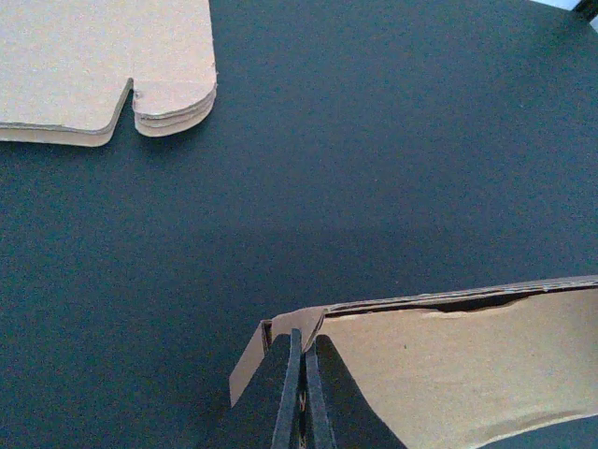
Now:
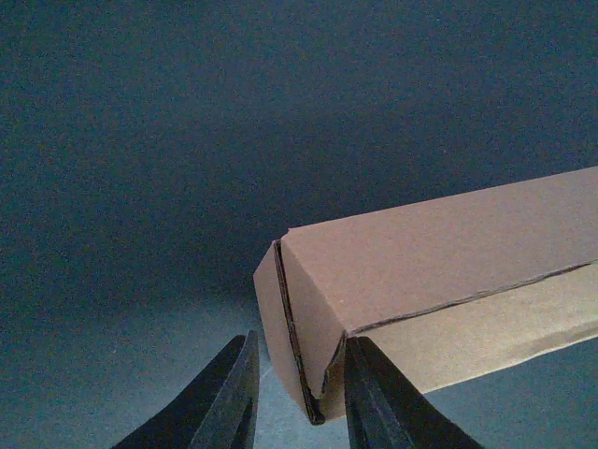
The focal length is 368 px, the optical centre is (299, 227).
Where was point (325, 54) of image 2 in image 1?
[289, 207]
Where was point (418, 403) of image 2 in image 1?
on the gripper
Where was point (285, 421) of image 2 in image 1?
out of view
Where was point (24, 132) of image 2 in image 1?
[11, 278]
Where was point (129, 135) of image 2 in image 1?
[114, 278]
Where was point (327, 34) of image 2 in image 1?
[289, 191]
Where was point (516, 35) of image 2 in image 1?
[435, 190]
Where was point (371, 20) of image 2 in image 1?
[323, 181]
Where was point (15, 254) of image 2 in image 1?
out of view
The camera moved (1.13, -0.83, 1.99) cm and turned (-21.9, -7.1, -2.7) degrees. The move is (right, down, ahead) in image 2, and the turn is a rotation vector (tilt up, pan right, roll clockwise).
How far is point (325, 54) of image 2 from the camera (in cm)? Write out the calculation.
Match in image 1: (289, 207)
Lens distortion: small
Corrected for the turn = (289, 207) rotated by (21.9, 7.1, 2.7) degrees = (341, 55)
Disparity in x = 341 - 325 = 16 px
Pixels from centre = 341 - 299 = 42 px
Depth = (focal length * move right - pixels from centre * move ahead) / disparity = (368 * 1.13 - 42 * 1.99) / 16 = (415.84 - 83.58) / 16 = 332.26 / 16 = 20.8 cm
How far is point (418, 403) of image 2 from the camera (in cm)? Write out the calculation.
Match in image 1: it moves with the camera, so can't triangulate
Estimated depth ≈ 5.9 cm
